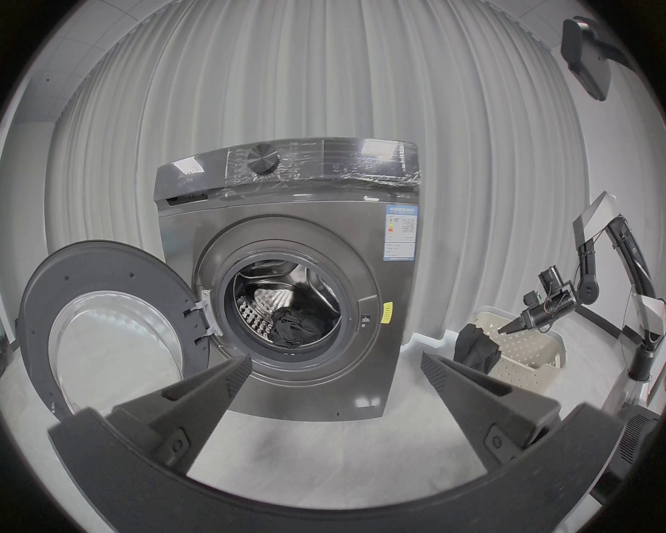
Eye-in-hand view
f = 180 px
Prompt: So how far away from us is the point at (302, 404) in this picture? (in inches) Reply in plain English.
Response: 19.1 inches, roughly.

Prompt: Give an estimate of the distance between the point at (271, 301) and the point at (304, 294). (in inches) Reply in plain English.
Response: Close to 5.5 inches.

Prompt: How far is the point at (488, 351) from the point at (250, 414)? (in inches) Reply in plain English.
Response: Around 33.2 inches.

